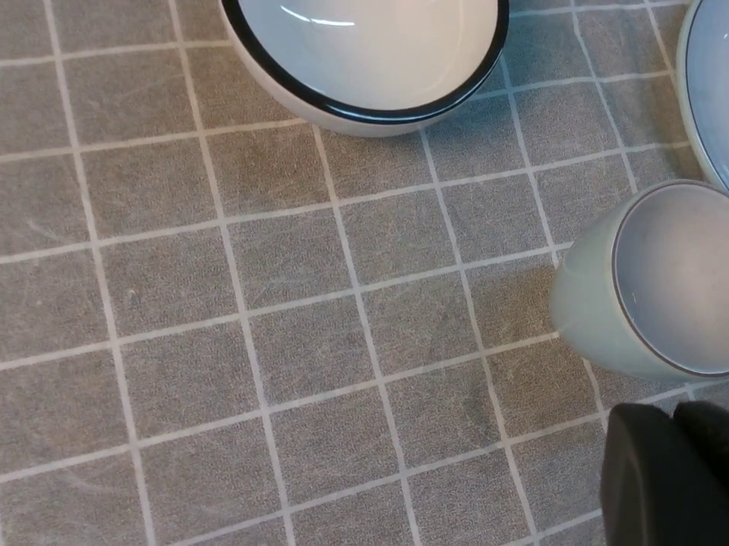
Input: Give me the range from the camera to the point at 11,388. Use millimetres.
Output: 254 mm
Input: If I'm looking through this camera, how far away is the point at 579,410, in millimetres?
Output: 301 mm
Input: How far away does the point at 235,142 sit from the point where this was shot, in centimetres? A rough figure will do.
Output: 29 cm
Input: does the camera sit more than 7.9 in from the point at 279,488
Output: Yes
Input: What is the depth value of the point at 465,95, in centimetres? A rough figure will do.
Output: 27 cm
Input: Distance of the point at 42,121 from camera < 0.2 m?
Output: No
